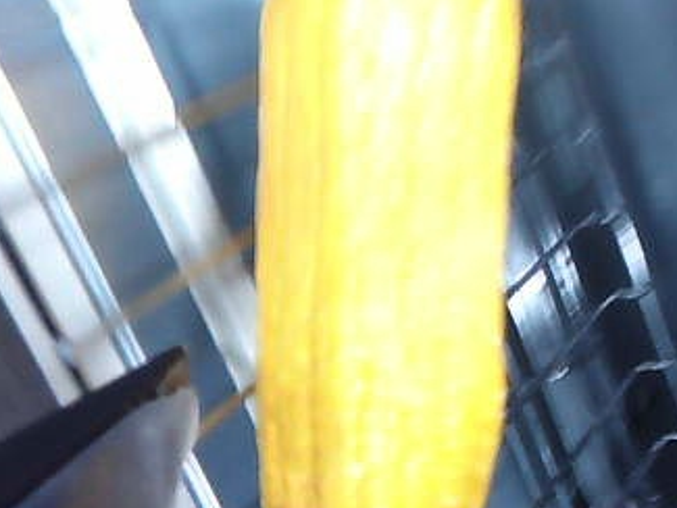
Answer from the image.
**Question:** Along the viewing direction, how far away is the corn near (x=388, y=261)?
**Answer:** roughly 15.5cm

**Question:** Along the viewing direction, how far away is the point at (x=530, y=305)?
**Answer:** roughly 31.1cm

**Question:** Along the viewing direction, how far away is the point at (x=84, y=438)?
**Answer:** roughly 10.6cm

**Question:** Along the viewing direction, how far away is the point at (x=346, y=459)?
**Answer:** roughly 15.8cm

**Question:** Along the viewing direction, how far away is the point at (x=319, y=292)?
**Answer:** roughly 15.9cm

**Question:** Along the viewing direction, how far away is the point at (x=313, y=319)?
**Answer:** roughly 16.0cm

